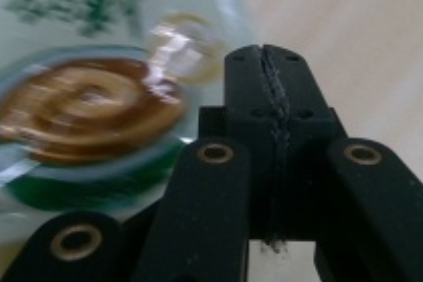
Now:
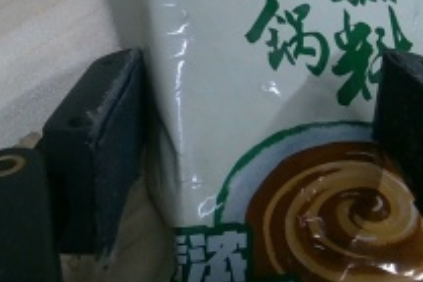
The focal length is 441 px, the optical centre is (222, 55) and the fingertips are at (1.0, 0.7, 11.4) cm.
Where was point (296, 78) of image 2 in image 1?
[48, 26]
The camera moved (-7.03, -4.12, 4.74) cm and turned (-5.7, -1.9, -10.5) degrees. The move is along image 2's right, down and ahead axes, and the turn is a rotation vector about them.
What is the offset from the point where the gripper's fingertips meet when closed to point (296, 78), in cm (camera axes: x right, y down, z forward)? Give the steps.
In image 1: (48, 26)
Lens distortion: small
With the camera's turn undone = (48, 26) rotated by (5.7, 1.9, 10.5) degrees = (74, -48)
Shift in x = 74 − 296 = -222 px
Pixels from centre = 74 − 222 = -148 px
Depth = (focal length × move right − pixels from centre × move ahead) / shift = (441 × (-7.03) − (-148) × 4.74) / (-222) = (-3100.23 − (-701.52)) / (-222) = -2398.71 / (-222) = 10.8 cm
Right of the camera = (x − centre x) × depth / focal length = (296 − 222) × 10.8 / 441 = 1.8 cm
Down from the camera = (y − centre y) × depth / focal length = (78 − 55) × 10.8 / 441 = 0.6 cm
Offset = (right, down, depth) − fingertips = (1.8, 0.6, 10.8) − (1.0, 0.7, 11.4) = (0.8, -0.1, -0.6) cm
If I closed now, would that point be between the fingertips? yes
